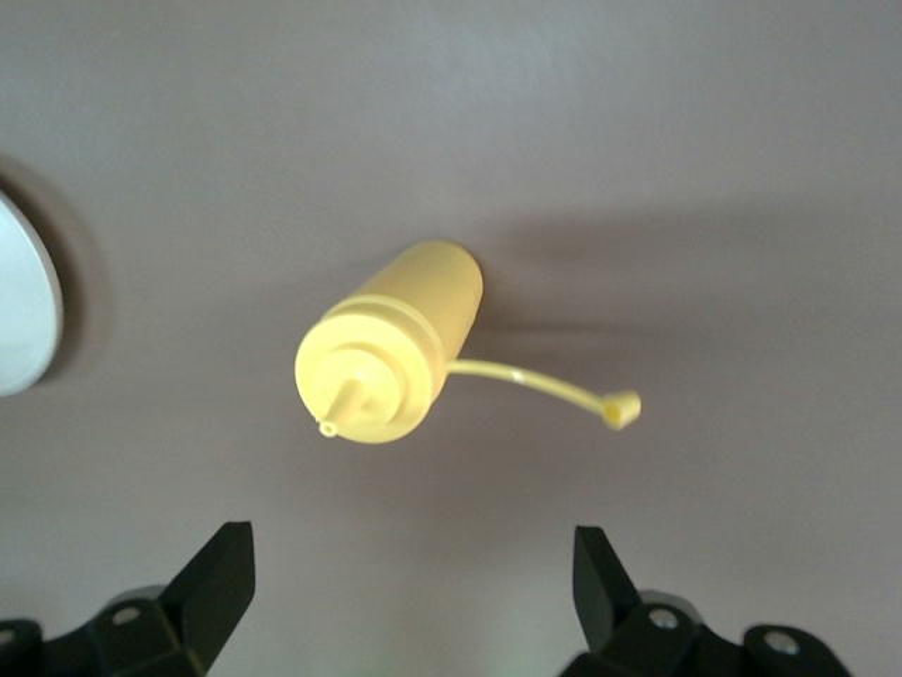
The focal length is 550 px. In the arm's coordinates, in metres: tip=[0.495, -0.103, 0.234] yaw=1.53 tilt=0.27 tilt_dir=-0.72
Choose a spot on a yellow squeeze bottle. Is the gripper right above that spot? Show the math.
Yellow squeeze bottle: at (374, 363)
Where the gripper would land: (493, 316)
Offset right in the picture ~ -0.033 m
Offset up in the picture ~ 0.030 m (measured in the arm's xy plane; from this camera angle, the point appears below the landing spot)
Picture right, in the arm's axes = (cos(yaw), sin(yaw)) = (cos(1.53), sin(1.53)) = (0.041, 0.999)
Picture up, in the arm's axes = (-sin(yaw), cos(yaw)) = (-0.999, 0.041)
Move = offset right * picture right + offset up * picture up = -0.033 * (0.041, 0.999) + 0.030 * (-0.999, 0.041) = (-0.031, -0.032) m
Target = tip + move = (0.495, -0.103) + (-0.031, -0.032) = (0.464, -0.135) m
Distance to move = sqrt((-0.031)**2 + (-0.032)**2) = 0.045 m
Lined up (within 0.02 m)? 0.045 >= 0.02, so no
